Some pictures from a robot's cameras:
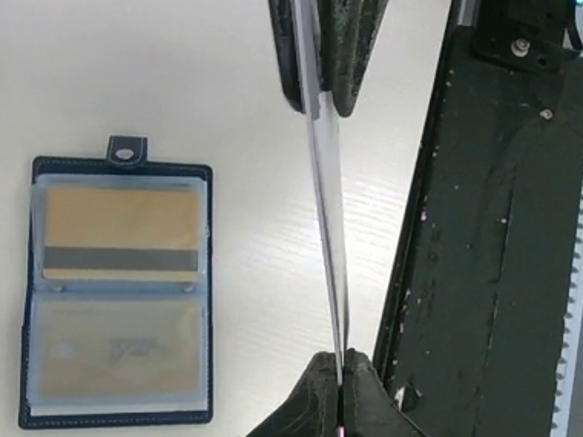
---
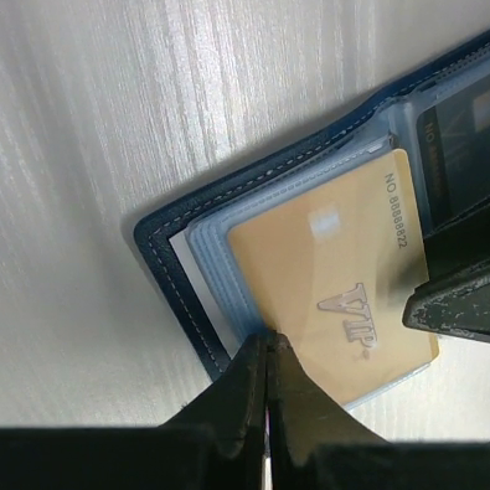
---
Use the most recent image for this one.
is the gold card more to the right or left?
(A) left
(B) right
B
